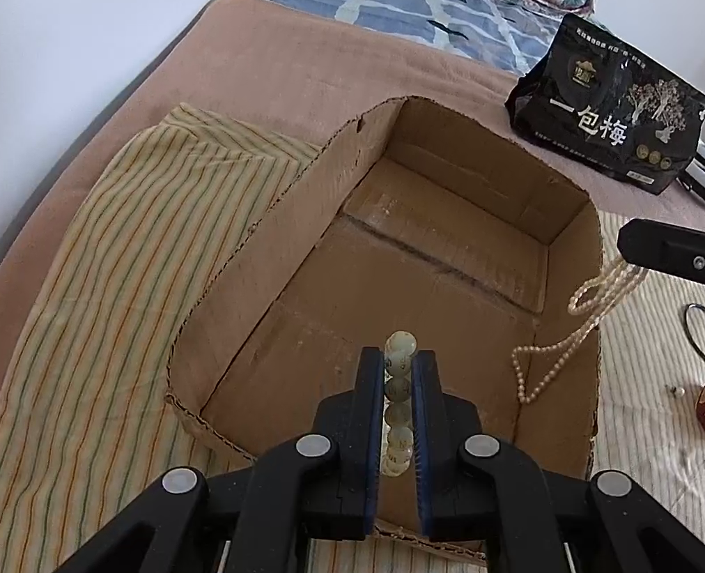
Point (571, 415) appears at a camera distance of 7.3 inches.
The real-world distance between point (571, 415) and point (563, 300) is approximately 3.6 inches.
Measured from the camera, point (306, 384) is 8.3 inches away.
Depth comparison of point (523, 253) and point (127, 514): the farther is point (523, 253).
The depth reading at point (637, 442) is 9.1 inches.
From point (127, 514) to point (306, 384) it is 6.0 inches.
